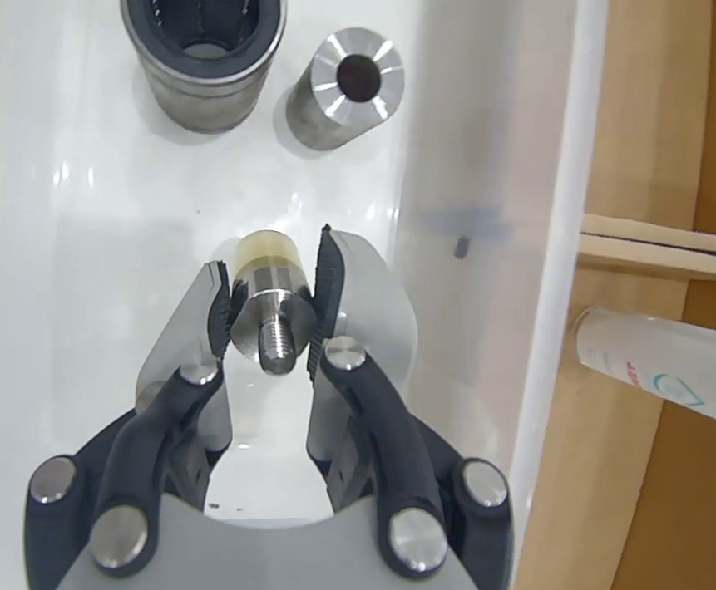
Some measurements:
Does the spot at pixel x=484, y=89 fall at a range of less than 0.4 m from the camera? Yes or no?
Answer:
Yes
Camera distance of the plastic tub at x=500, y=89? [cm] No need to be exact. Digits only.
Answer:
16
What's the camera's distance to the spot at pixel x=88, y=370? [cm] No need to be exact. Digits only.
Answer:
18
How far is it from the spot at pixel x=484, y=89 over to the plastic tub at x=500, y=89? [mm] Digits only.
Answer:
10
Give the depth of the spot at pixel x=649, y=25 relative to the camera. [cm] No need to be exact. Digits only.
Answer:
25
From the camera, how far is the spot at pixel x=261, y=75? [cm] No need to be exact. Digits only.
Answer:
13
